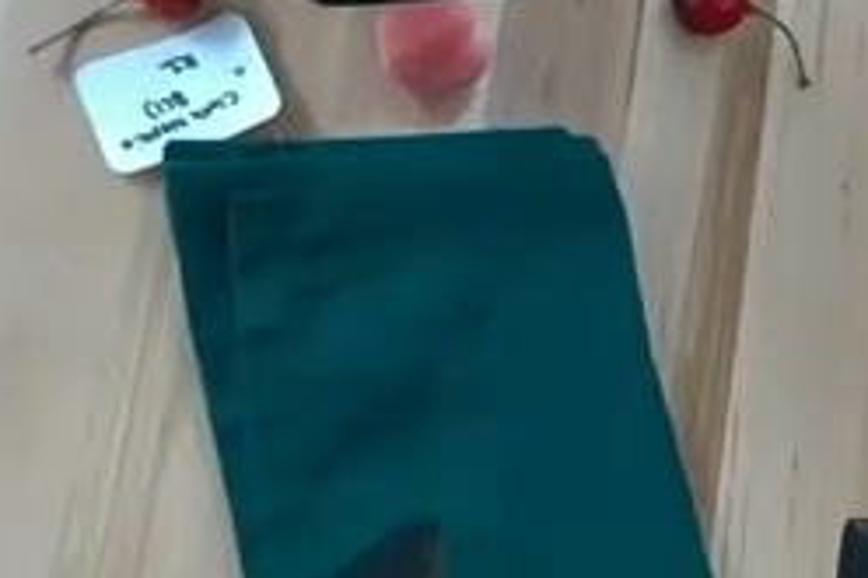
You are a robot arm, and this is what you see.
Carrying the small white label located at (x=183, y=89) to the dark green cloth located at (x=418, y=320) means a horizontal move to the right in the frame.
Along the image's vertical axis, the dark green cloth located at (x=418, y=320) is displaced from the small white label located at (x=183, y=89) in this direction: down.
